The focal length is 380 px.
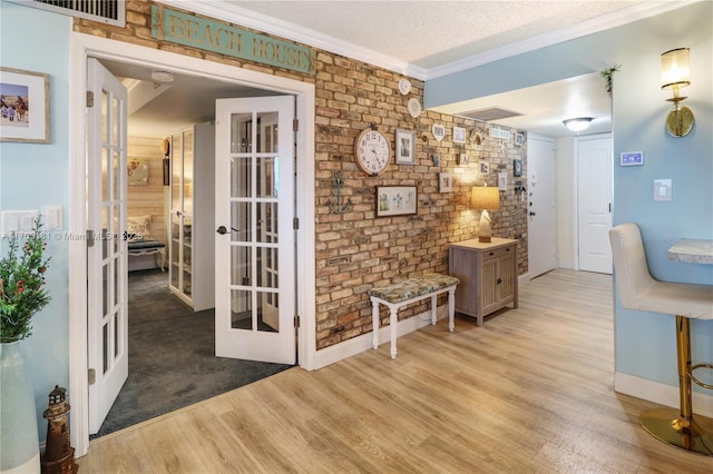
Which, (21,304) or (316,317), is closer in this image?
(21,304)

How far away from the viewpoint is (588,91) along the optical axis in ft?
10.6

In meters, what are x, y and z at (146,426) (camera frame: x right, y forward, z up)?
(-1.24, 2.22, -1.12)

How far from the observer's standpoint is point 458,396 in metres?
2.53

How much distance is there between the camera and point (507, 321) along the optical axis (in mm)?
3998

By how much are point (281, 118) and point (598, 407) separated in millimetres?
2966

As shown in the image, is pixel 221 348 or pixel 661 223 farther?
pixel 221 348

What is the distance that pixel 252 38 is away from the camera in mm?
2539

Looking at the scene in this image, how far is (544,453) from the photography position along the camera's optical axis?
1.96 m

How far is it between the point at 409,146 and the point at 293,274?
170 centimetres

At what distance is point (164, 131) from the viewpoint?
19.7ft

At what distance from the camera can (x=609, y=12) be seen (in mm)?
2545

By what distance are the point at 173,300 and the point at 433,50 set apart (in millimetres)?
4164

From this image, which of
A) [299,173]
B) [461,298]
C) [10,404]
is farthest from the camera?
[461,298]

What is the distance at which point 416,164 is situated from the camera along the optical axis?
3758 millimetres

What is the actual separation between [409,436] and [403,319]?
5.23 ft

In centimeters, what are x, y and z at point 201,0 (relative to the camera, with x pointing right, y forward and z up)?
(-94, 228, 144)

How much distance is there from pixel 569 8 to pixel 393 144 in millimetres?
1615

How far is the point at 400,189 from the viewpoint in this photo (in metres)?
3.58

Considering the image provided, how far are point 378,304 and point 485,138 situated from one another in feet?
8.99

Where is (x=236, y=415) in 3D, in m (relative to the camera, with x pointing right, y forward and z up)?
(-0.74, 2.33, -1.11)

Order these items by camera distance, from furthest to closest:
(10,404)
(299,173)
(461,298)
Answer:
(461,298) → (299,173) → (10,404)

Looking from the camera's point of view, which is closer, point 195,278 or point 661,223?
point 661,223
